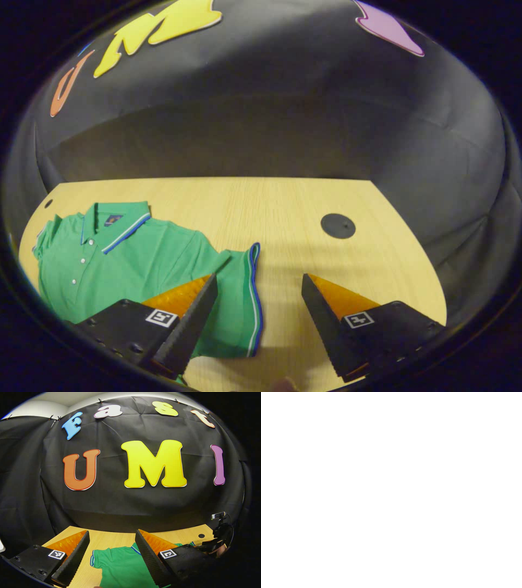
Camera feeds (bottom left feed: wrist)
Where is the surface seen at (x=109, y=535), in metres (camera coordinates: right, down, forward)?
(-0.118, 0.316, 0.459)

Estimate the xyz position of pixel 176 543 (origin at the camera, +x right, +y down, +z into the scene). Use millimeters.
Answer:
(276, 327, 340)

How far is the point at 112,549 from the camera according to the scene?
335mm

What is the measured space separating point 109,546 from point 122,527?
157 mm

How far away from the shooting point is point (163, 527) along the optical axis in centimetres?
48.4

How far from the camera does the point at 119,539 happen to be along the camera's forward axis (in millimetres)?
421

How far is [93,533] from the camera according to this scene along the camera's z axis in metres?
0.456

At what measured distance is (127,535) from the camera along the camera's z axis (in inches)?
18.28

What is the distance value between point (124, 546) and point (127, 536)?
0.285 feet

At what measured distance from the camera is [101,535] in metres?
0.449

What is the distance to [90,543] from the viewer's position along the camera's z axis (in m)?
0.365

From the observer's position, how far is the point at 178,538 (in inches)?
15.27

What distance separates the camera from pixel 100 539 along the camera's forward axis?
408 millimetres

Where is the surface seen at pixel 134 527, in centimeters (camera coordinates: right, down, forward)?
(3.5, 25.1, 48.4)
